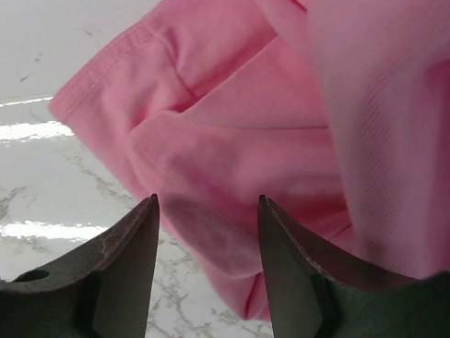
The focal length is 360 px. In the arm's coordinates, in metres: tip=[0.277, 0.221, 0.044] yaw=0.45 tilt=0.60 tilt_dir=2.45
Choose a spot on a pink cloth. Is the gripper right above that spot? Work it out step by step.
Pink cloth: pixel (199, 106)
Going straight down, the gripper lands at: (213, 198)
Error right in the picture ≈ -0.006 m
Error up in the picture ≈ 0.041 m
Picture right, in the arm's axes = (cos(yaw), sin(yaw)) = (cos(0.45), sin(0.45)) = (0.900, 0.435)
Picture up, in the arm's axes = (-sin(yaw), cos(yaw)) = (-0.435, 0.900)
Move = error right × picture right + error up × picture up = -0.006 × (0.900, 0.435) + 0.041 × (-0.435, 0.900) = (-0.023, 0.034) m
Target = tip + move = (0.277, 0.221) + (-0.023, 0.034) = (0.254, 0.255) m
Length of the move = √((-0.023)² + 0.034²) = 0.041 m
Lined up (within 0.02 m)? 0.041 ≥ 0.02, so no
